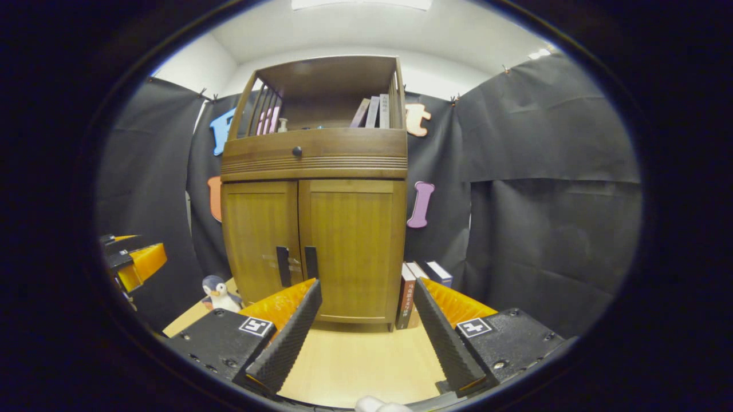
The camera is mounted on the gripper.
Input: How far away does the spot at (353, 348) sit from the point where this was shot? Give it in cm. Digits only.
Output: 37.5
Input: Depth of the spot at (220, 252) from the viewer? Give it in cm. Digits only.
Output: 72.8
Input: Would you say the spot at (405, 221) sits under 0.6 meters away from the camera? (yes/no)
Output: Yes.
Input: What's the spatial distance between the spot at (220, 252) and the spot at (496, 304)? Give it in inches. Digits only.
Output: 56.3
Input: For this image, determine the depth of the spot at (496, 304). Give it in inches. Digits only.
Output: 22.4
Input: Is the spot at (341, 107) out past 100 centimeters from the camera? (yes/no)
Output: No.
